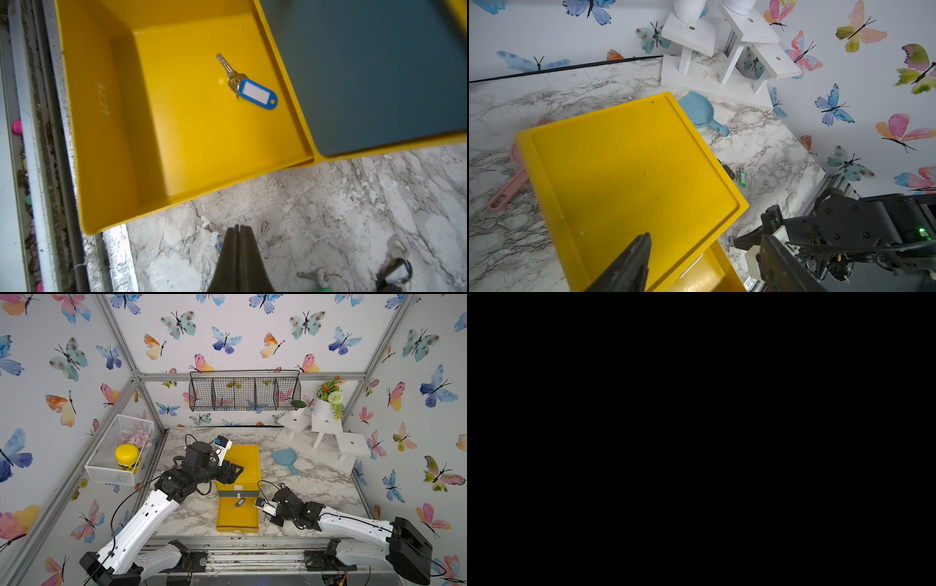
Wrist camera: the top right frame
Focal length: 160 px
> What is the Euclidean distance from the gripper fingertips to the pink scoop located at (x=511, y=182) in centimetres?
The gap between the jaw tips and the pink scoop located at (x=511, y=182) is about 43.4 cm.
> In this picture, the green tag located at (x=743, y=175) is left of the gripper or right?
Relative to my fingers, the green tag located at (x=743, y=175) is on my right.
